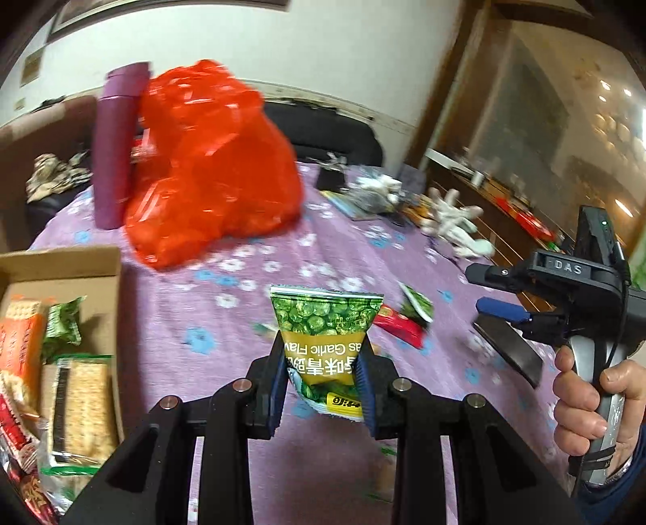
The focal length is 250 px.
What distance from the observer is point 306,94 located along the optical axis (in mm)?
1316

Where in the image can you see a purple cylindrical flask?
[115, 145]

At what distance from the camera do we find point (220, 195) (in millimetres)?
247

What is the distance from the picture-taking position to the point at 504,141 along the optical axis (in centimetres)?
124.0

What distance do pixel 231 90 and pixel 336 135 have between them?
135.5 centimetres

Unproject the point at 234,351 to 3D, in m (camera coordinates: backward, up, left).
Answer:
(-0.194, -0.067, 0.074)

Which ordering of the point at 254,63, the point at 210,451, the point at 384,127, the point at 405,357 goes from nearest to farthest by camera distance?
the point at 210,451 < the point at 405,357 < the point at 254,63 < the point at 384,127

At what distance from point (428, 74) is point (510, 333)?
197.6 cm

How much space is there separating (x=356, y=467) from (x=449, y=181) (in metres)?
1.401

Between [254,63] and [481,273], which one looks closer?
[481,273]

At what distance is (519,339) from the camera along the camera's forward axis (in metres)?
0.303

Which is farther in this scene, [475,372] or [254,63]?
[254,63]

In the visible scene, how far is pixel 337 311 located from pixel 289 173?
26.4 cm

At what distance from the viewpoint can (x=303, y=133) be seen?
51.29 inches

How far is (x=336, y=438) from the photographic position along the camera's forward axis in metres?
0.160

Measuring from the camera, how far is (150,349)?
164 millimetres

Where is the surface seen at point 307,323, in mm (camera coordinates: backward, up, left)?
(-103, -22, 6)

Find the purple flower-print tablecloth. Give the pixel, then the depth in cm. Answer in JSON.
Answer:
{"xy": [170, 323], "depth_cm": 18.9}

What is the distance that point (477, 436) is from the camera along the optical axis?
1.92 inches
